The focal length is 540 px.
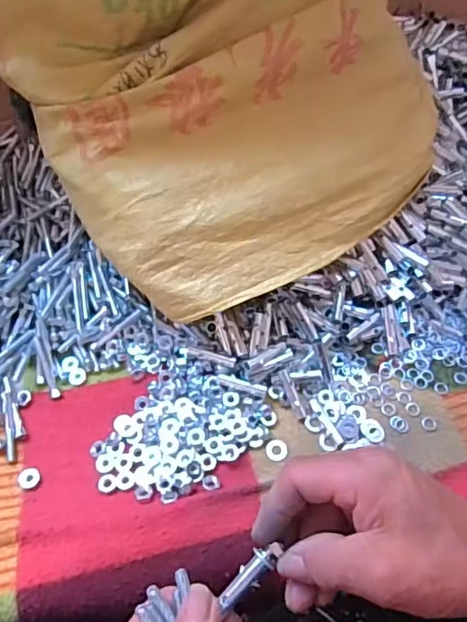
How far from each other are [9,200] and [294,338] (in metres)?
0.322

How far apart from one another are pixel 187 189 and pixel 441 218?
0.264 m

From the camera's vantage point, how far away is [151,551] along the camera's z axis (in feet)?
1.326

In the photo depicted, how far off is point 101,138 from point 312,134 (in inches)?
7.32

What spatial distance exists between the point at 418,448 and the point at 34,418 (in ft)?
1.064

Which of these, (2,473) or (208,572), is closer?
(208,572)

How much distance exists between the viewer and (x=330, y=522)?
0.341m

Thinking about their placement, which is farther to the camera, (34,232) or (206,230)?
(34,232)

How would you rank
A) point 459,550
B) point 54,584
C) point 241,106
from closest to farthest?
1. point 459,550
2. point 54,584
3. point 241,106

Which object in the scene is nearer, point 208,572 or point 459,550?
point 459,550

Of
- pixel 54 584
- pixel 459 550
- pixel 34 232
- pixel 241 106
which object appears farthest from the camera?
pixel 34 232

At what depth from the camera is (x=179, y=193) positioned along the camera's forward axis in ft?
1.434

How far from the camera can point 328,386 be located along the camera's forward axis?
482 mm

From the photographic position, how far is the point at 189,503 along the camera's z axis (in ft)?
1.384

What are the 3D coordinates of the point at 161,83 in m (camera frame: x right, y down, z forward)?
(-0.057, -0.181, 0.419)

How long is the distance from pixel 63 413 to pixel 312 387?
0.712 ft

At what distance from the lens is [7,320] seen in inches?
19.82

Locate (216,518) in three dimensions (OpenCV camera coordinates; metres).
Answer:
(-0.012, 0.154, 0.414)

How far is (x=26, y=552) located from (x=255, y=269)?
0.272 m

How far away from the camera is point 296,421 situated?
1.533 ft

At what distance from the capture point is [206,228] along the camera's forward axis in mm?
435

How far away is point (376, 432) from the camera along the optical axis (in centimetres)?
45.8

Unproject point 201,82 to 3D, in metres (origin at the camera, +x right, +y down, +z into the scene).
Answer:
(-0.026, -0.182, 0.418)
